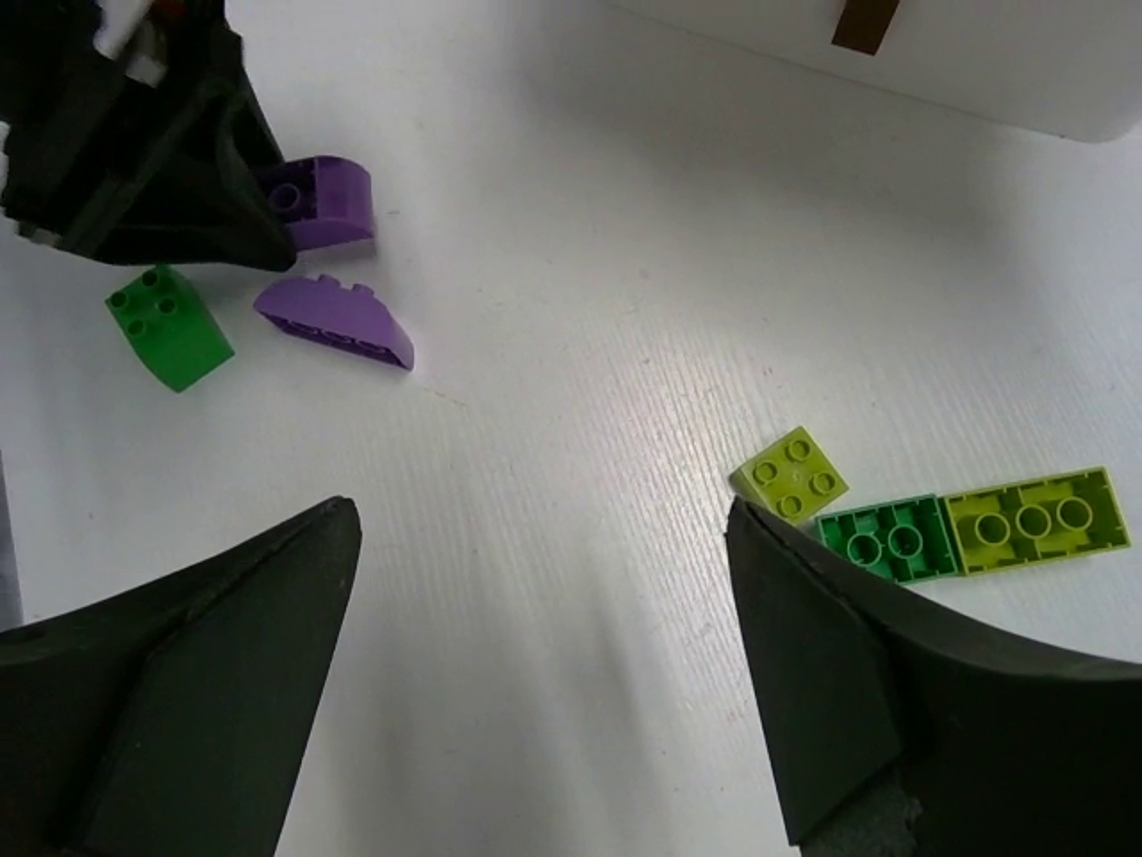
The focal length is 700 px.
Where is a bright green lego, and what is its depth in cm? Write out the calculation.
Location: (168, 325)
Edge pixels: (137, 279), (201, 376)
Span in the image = sqrt((201 - 137)**2 + (376 - 279)**2) = 116 px
Real span ~ 4.8 cm
Distance from the camera = focal length * real span / span in the image = 700 * 4.8 / 116 = 29.0 cm
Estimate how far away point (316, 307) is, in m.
0.288
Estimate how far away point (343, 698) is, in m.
0.285
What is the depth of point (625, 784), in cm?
27.3
